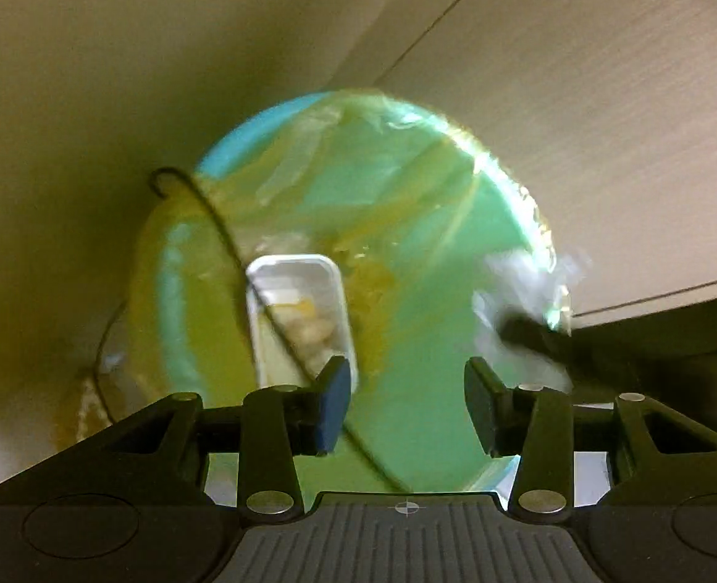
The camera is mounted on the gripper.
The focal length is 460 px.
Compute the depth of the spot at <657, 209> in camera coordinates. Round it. From the lens, the spot at <657, 209> is about 33 centimeters away.
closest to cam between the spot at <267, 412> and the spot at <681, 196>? For the spot at <267, 412> versus the spot at <681, 196>, closer to the camera is the spot at <267, 412>.
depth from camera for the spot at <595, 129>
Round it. From the viewpoint of this photo, the spot at <595, 129> is 32 centimeters away.
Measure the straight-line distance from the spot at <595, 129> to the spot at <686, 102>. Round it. Going straight from the spot at <595, 129> to the spot at <686, 102> covers 9 centimeters.
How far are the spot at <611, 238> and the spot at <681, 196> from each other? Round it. The real-world distance between the spot at <611, 238> and the spot at <681, 196> is approximately 9 centimeters.
